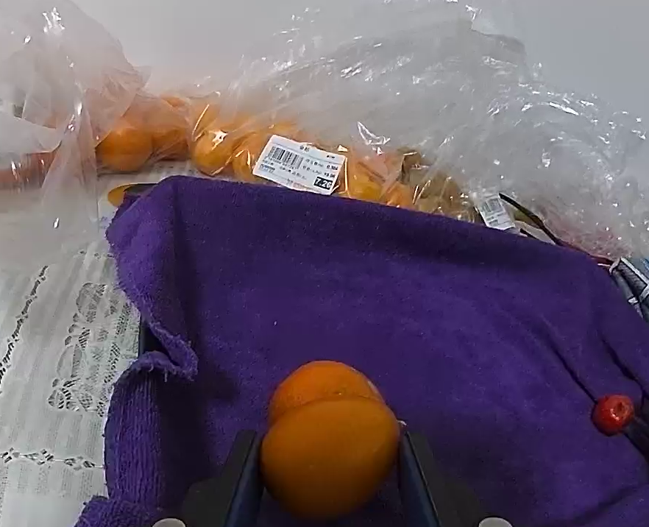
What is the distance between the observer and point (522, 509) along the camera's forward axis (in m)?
0.156

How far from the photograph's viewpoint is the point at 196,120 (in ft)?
1.052

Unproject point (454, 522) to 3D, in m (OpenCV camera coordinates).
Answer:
(0.025, 0.048, 0.072)

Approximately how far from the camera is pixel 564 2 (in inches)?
14.33

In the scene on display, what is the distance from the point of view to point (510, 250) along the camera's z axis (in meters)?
0.305

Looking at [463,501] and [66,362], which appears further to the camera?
[66,362]

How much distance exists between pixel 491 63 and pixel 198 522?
1.425ft

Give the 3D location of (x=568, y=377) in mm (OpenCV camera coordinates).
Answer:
(148, 65, 238)

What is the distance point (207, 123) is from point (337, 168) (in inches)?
4.10

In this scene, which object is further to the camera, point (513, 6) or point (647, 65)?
point (647, 65)

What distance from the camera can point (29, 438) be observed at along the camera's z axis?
0.127 meters

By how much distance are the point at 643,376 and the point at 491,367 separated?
0.437ft

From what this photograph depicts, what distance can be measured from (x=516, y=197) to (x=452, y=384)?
22.9cm

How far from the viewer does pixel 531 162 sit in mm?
411

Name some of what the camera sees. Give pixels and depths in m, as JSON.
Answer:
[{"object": "small red fruit", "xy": [614, 412], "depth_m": 0.203}, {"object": "purple towel", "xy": [412, 319], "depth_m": 0.240}, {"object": "orange", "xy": [331, 455], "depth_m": 0.099}]

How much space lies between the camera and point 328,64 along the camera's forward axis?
362 mm

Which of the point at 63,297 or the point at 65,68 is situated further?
the point at 63,297

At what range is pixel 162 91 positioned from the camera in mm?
343
